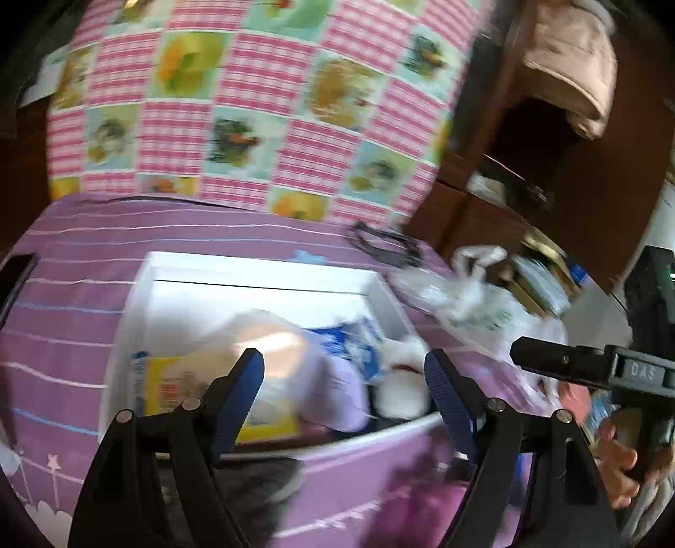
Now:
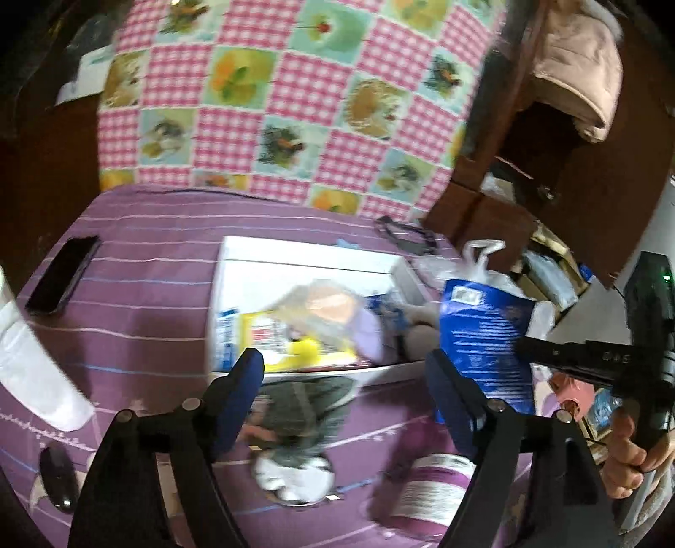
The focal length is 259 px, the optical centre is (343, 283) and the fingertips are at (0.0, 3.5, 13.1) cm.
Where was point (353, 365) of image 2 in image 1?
[298, 439]
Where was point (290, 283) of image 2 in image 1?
[229, 311]
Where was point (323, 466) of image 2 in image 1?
out of view
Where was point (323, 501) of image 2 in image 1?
out of view
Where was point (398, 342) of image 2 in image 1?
[368, 396]
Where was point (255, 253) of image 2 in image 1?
[189, 272]
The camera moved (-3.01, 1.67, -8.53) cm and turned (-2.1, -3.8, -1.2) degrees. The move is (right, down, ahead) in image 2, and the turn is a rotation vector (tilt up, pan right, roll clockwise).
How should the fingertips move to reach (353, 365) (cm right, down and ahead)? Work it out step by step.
Match in image 1: (298, 439)
Lens distortion: too large to triangulate
Depth by eye ≈ 23.2 cm
Right of the camera ≈ 0.9 cm
Down from the camera ≈ 7.6 cm
Offset = (right, down, depth) − fingertips = (0.9, 7.6, 23.2) − (0.0, 3.5, 13.1) = (0.9, 4.1, 10.1) cm
Would the fingertips close on that exact spot? no
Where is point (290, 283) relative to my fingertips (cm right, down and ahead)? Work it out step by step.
Match in image 1: (229, 311)
Lens distortion: too large to triangulate
Depth by eye ≈ 33.5 cm
Right of the camera = (x − centre x) × depth ÷ focal length = (290 − 343) × 33.5 ÷ 259 = -6.9 cm
Down from the camera = (y − centre y) × depth ÷ focal length = (283 − 283) × 33.5 ÷ 259 = 0.0 cm
Offset = (right, down, depth) − fingertips = (-6.9, 0.0, 33.5) − (0.0, 3.5, 13.1) = (-6.9, -3.5, 20.4) cm
Would the fingertips close on that exact spot? no
